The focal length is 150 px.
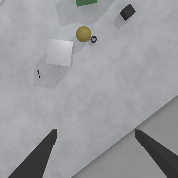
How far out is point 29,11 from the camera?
0.39 m

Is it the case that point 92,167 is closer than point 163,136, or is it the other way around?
point 163,136

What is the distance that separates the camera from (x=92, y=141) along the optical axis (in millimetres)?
439

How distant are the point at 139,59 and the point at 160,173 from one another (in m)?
0.27

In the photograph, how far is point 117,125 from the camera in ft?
1.43

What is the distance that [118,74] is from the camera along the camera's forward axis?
41.7 centimetres

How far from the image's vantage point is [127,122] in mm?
435

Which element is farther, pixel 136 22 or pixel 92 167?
pixel 92 167

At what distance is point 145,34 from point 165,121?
23.2 cm

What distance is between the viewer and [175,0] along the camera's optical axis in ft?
1.31

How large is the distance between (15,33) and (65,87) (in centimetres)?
20.0

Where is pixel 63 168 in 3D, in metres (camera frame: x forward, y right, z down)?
(0.447, -0.080, 0.244)

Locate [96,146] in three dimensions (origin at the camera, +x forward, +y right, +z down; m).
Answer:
(0.442, 0.021, 0.172)

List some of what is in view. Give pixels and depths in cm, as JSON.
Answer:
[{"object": "cube", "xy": [60, 52], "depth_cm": 34.7}, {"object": "bolt", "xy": [38, 74], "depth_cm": 40.5}, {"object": "ball", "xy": [83, 34], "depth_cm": 36.2}, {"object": "block", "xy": [127, 12], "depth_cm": 37.4}, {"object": "nut", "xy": [93, 37], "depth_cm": 39.6}]

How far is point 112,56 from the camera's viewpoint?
41.1 cm

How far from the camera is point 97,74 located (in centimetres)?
41.5

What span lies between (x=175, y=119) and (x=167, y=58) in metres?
0.17
